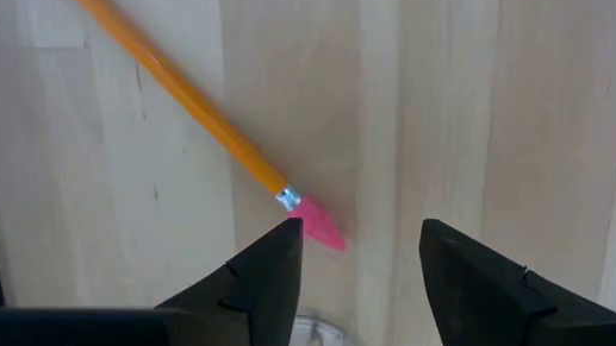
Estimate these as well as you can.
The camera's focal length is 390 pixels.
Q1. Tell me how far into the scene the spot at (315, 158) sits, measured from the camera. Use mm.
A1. Looks like 142 mm.

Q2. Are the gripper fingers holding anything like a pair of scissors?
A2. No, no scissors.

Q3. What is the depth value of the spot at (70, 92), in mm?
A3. Depth: 143 mm.

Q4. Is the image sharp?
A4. No, the image looks somewhat soft and slightly blurry.

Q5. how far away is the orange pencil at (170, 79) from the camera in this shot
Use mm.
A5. About 136 mm.

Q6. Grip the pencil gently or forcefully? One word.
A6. Gently

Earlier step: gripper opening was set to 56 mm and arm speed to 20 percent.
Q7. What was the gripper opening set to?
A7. The gripper opening was set to 56 mm.

